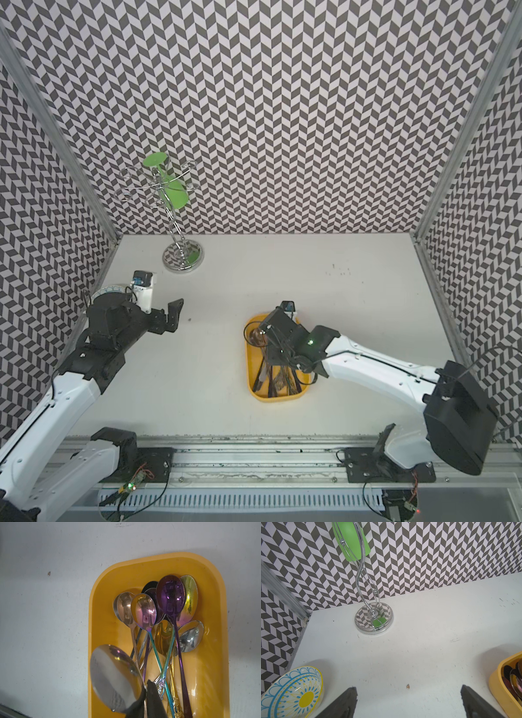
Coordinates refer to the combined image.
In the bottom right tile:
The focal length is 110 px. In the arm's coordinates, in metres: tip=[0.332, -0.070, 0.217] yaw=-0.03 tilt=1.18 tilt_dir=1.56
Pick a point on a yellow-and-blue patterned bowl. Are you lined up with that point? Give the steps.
Yellow-and-blue patterned bowl: at (289, 693)
Spot straight below the gripper: (406, 714)
Error right in the picture ≈ -0.286 m
Error up in the picture ≈ 0.037 m
Picture right, in the arm's axes = (cos(yaw), sin(yaw)) = (cos(-0.03), sin(-0.03)) = (1.000, -0.030)
Picture up, in the arm's axes = (-sin(yaw), cos(yaw)) = (0.030, 1.000)
Move = error right × picture right + error up × picture up = -0.286 × (1.000, -0.030) + 0.037 × (0.030, 1.000) = (-0.285, 0.046) m
Goal = tip + move = (0.332, -0.070) + (-0.285, 0.046) = (0.047, -0.024) m
Length of the move = √((-0.285)² + 0.046²) = 0.289 m
Lined up (within 0.02 m)? 0.289 ≥ 0.02, so no
